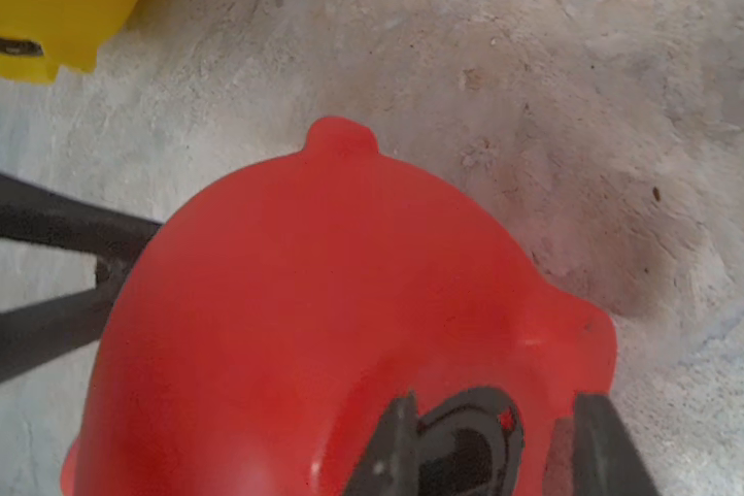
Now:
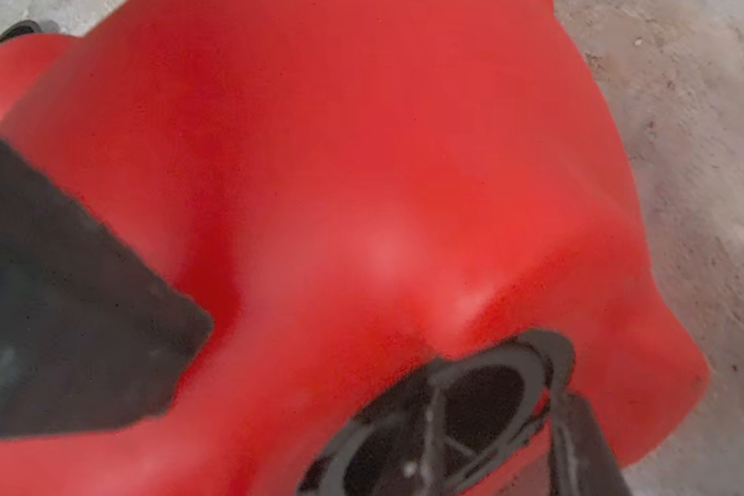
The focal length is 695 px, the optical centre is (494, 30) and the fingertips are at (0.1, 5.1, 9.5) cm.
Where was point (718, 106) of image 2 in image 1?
[564, 67]
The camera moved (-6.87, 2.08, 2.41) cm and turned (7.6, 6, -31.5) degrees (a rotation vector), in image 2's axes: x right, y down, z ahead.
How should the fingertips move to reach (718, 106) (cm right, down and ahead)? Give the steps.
In image 1: (564, 67)
Lens distortion: small
With the camera's turn undone = (564, 67) rotated by (-7.6, -6, 31.5) degrees = (440, 168)
Disparity in x = 440 − 718 = -278 px
Pixels from centre = 440 − 494 = -54 px
Depth = (focal length × move right − pixels from centre × move ahead) ÷ disparity = (695 × (-6.87) − (-54) × 2.41) ÷ (-278) = (-4774.65 − (-130.14)) ÷ (-278) = -4644.51 ÷ (-278) = 16.7 cm
Right of the camera = (x − centre x) × depth ÷ focal length = (718 − 494) × 16.7 ÷ 695 = 5.4 cm
Down from the camera = (y − centre y) × depth ÷ focal length = (106 − 30) × 16.7 ÷ 695 = 1.8 cm
From the fingertips = (right, down, depth) − fingertips = (5.4, 1.8, 16.7) − (0.1, 5.1, 9.5) = (5.3, -3.3, 7.2) cm
If I closed now, would that point be between the fingertips? no
